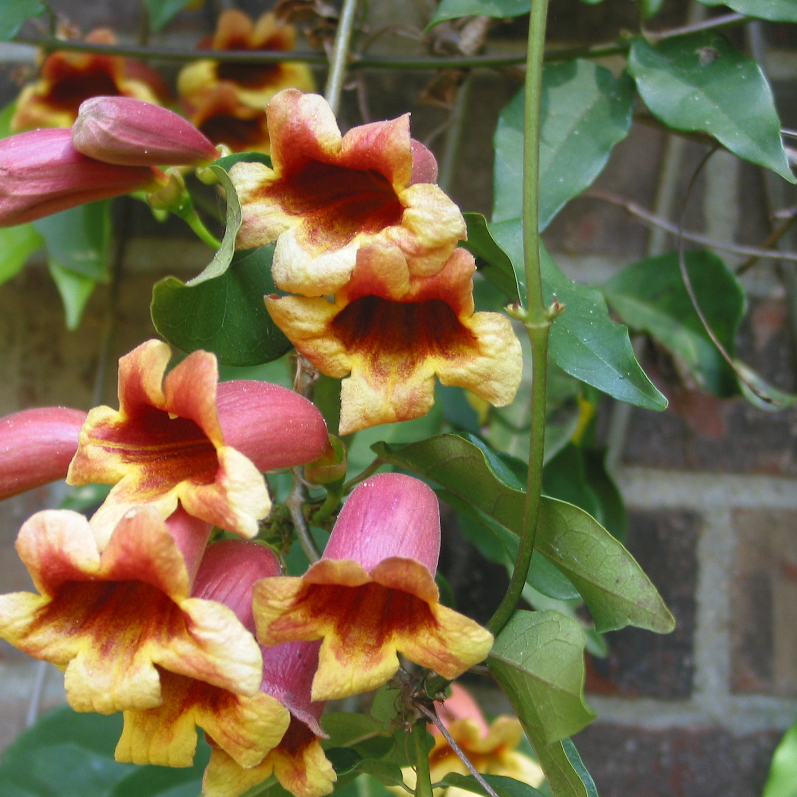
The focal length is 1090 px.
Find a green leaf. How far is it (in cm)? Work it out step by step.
Pixel: (554, 531)
Opposite edges: (376, 444), (673, 626)
Apparent size = sqrt((673 - 376)^2 + (626 - 444)^2) = 348 px
True size: about 6.2 cm
Distance from the camera = focal length * true size / apparent size = 1090 * 6.2 / 348 = 19.4 cm
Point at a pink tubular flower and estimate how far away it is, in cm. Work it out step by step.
Pixel: (194, 441)
Opposite edges: (80, 443), (326, 436)
Apparent size = sqrt((326 - 80)^2 + (443 - 436)^2) = 246 px
True size: about 4.3 cm
Distance from the camera = focal length * true size / apparent size = 1090 * 4.3 / 246 = 19.1 cm
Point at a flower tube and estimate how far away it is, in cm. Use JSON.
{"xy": [121, 610], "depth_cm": 18.6}
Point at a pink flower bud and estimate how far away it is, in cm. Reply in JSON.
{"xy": [41, 178], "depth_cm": 21.1}
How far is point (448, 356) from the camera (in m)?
0.193
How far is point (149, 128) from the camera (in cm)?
20.8
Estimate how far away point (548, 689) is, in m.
0.182
